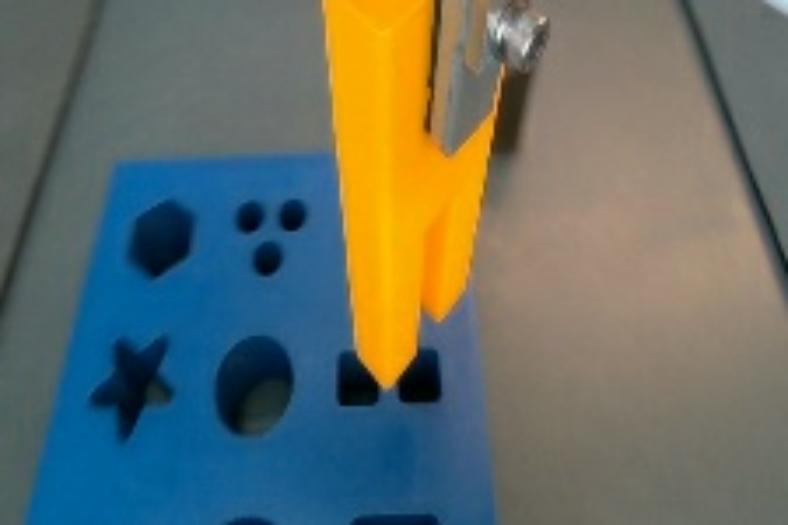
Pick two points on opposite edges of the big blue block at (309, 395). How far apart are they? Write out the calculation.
Real size ≈ 22.5 cm
Opposite edges: (61, 395), (481, 395)
Apparent size = 481 - 61 = 420 px
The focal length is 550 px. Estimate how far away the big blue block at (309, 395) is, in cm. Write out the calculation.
Depth = focal length * real size / apparent size = 550 * 22.5 / 420 = 29.5 cm
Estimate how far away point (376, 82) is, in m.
0.117
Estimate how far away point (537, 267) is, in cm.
38.0
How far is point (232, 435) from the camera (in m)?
0.282
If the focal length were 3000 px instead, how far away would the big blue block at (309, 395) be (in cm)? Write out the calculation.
Depth = focal length * real size / apparent size = 3000 * 22.5 / 420 = 160.7 cm
